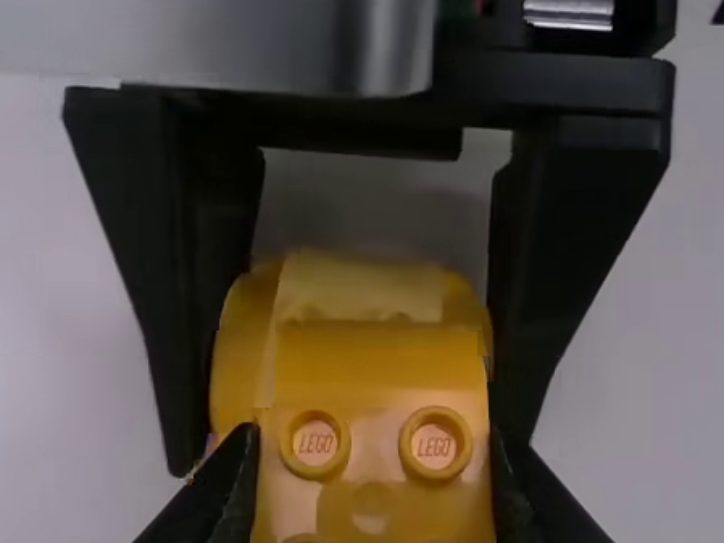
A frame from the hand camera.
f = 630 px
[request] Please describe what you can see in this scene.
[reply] A yellow-orange LEGO piece with studs on it is seen up close between dark gripper fingers. Behind it is a plain, pale surface, and part of a grey object shows along the top edge.
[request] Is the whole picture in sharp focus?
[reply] No, parts of the picture are blurry.
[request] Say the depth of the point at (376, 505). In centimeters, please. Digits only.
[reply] 8.5
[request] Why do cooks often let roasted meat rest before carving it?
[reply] Resting helps the meat hold on to its juices, so fewer run out when it is cut.
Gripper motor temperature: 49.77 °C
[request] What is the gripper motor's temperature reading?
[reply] The gripper motor's temperature reads 49.77 °C.
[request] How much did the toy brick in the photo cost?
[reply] I can't tell what it cost, because a photo doesn't show that.
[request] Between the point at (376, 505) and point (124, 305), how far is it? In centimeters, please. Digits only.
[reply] 10.2
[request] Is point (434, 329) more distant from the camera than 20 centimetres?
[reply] no
